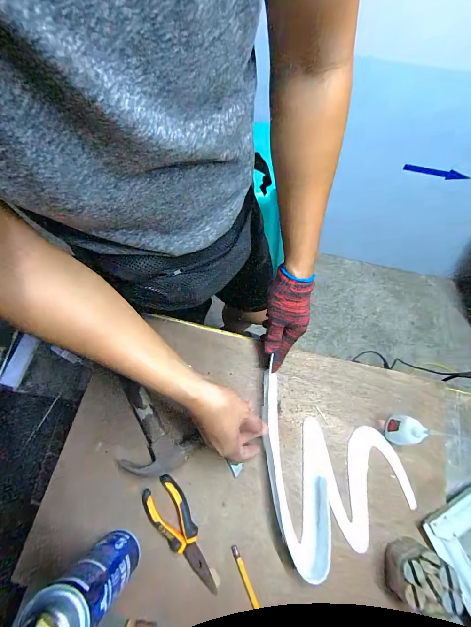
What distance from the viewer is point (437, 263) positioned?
4.095ft

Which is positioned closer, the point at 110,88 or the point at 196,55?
the point at 110,88

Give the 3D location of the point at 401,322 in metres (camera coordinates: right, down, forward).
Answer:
(0.776, 0.043, 1.349)

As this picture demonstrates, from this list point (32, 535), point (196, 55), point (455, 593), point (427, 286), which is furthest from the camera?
point (427, 286)

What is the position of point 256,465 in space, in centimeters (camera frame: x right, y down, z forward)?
(3.3, 24.1, 45.7)

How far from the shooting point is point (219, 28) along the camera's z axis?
0.678 ft

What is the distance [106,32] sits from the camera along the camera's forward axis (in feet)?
0.569

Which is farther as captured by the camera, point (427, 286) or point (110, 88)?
point (427, 286)

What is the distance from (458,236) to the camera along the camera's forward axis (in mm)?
1179

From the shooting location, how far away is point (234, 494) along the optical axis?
44.3cm

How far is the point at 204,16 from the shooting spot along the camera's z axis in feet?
0.634

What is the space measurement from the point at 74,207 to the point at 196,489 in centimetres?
41.1

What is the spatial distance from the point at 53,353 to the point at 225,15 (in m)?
0.542

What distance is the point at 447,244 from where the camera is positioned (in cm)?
121.2

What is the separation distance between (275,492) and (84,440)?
1.020 ft

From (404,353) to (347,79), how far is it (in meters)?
1.254

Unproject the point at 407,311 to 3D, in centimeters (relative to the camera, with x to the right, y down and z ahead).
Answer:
(84.0, -1.0, 140.5)

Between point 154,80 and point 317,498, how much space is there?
0.529m

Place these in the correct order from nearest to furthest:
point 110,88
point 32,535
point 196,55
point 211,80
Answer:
point 110,88 → point 196,55 → point 211,80 → point 32,535

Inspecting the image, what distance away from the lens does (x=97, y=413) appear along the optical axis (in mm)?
480

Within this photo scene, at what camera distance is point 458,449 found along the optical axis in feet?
1.575

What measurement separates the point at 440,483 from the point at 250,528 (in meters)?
0.302

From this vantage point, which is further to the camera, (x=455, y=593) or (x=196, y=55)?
(x=455, y=593)
